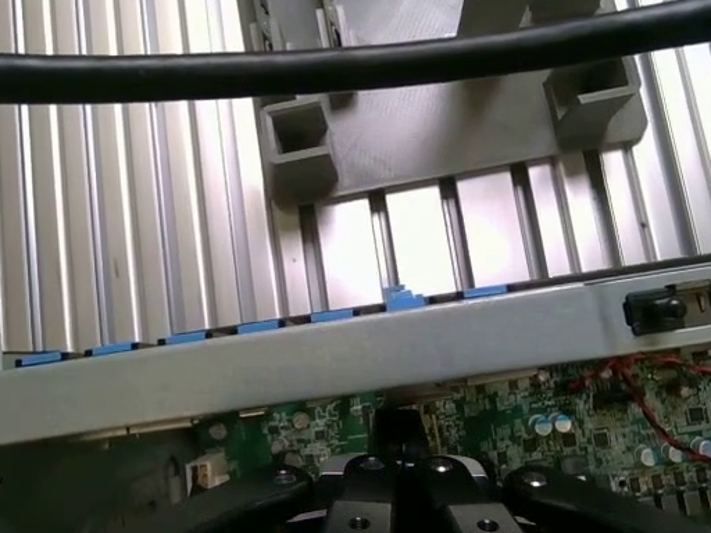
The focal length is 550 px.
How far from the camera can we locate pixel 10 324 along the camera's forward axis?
0.302m

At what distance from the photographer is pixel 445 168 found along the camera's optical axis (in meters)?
0.299

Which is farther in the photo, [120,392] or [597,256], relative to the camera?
[597,256]

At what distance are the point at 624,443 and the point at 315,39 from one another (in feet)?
0.870

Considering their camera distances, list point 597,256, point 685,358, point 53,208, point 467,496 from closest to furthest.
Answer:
point 467,496 < point 685,358 < point 597,256 < point 53,208

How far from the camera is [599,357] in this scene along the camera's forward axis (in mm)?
118

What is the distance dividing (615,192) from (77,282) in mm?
301

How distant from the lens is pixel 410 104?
30.4 cm

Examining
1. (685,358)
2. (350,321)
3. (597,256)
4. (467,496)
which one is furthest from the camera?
(597,256)

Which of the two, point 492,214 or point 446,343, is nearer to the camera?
point 446,343

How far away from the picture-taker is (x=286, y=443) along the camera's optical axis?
267mm

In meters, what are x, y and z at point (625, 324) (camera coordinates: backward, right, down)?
(-0.119, 0.059, 0.013)

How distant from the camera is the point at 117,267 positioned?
0.304m

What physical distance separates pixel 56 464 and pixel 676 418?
261mm

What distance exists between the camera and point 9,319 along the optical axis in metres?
0.302

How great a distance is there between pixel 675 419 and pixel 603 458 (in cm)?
3.9

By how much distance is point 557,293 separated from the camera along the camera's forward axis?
12.0 centimetres

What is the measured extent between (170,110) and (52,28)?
0.309ft

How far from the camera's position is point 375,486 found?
10.6 cm

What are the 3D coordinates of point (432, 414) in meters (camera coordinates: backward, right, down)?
(-0.265, 0.038, 0.072)

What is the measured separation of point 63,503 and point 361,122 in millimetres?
227

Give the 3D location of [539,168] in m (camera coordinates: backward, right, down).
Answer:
(-0.301, 0.101, -0.054)
